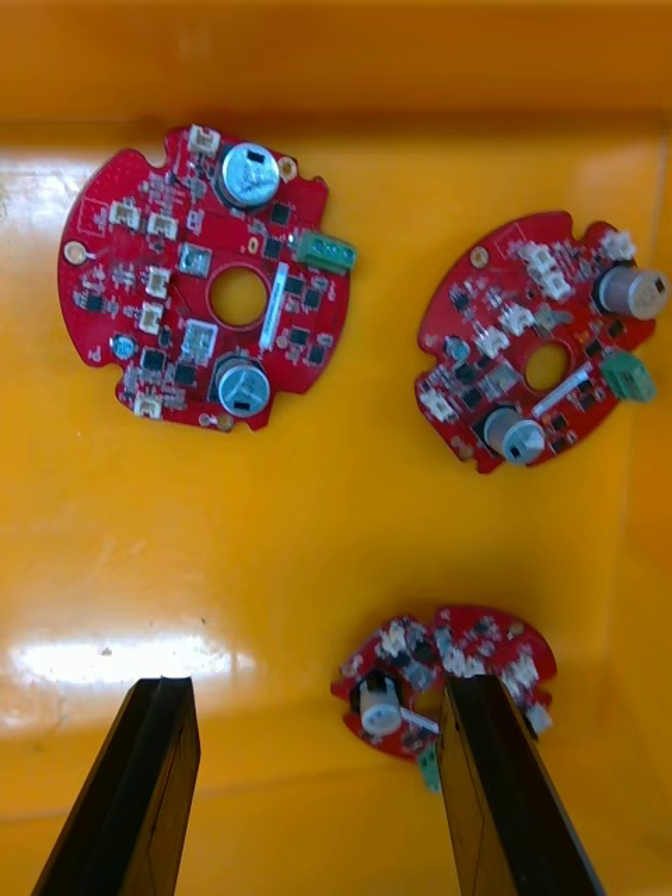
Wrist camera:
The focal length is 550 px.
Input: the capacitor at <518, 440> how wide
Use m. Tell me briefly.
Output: A grasp on the capacitor at <518, 440> requires a jaw opening of about 0.015 m.
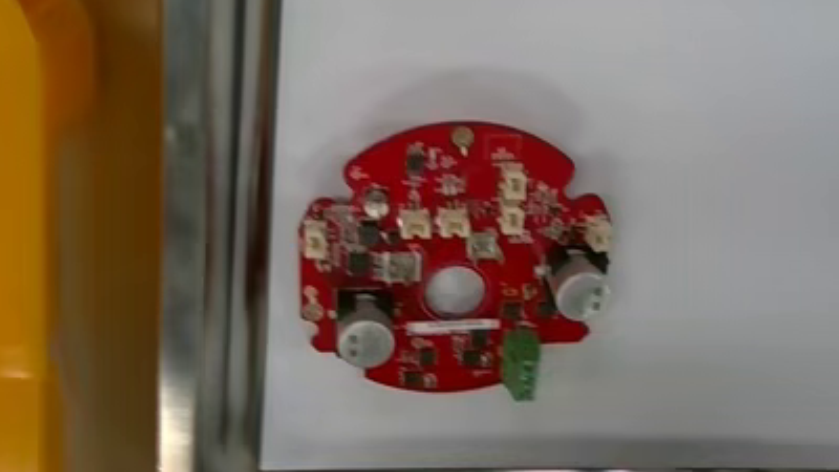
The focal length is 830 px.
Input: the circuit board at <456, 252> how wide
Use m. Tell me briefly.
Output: A grasp on the circuit board at <456, 252> requires a jaw opening of about 0.088 m.
